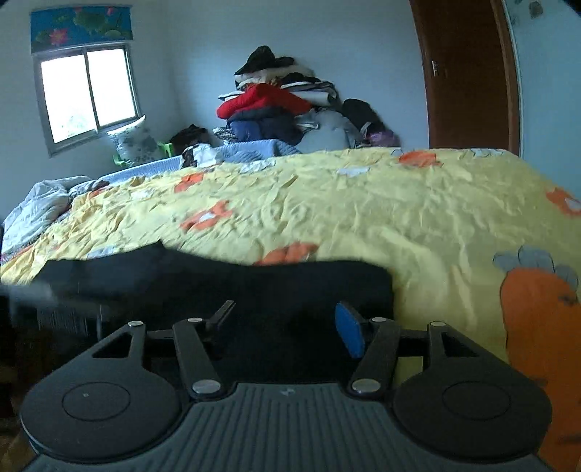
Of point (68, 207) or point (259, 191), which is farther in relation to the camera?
point (68, 207)

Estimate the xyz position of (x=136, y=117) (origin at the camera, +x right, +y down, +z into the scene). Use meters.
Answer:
(-1.507, -1.258, 2.166)

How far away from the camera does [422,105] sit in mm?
1847

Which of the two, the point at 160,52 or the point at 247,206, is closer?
the point at 247,206

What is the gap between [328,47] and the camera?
1847 millimetres

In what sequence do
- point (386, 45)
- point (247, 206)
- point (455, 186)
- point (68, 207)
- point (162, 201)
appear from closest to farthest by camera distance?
point (455, 186) → point (247, 206) → point (162, 201) → point (68, 207) → point (386, 45)

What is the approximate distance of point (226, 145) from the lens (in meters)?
1.083

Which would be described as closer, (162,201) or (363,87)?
(162,201)

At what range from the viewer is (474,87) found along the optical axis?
60.30 inches

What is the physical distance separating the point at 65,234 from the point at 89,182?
77.0cm

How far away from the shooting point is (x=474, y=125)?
169.9 centimetres

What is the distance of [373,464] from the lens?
0.033 metres

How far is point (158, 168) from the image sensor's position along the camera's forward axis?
118.3cm

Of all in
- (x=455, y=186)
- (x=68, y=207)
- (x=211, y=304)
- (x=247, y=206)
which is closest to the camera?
(x=211, y=304)

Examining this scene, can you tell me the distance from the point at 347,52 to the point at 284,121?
934 mm

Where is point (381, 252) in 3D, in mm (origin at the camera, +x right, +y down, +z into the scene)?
(88, 7, 247)

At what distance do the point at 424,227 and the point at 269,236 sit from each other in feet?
0.595

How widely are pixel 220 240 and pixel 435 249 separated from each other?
25.4cm

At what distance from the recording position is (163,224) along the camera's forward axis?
435 mm

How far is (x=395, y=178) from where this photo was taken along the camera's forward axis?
40.7cm

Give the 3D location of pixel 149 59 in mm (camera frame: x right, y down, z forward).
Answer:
(-1496, -1984, 2118)

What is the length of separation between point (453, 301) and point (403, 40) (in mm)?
2382

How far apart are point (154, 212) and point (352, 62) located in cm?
214.5
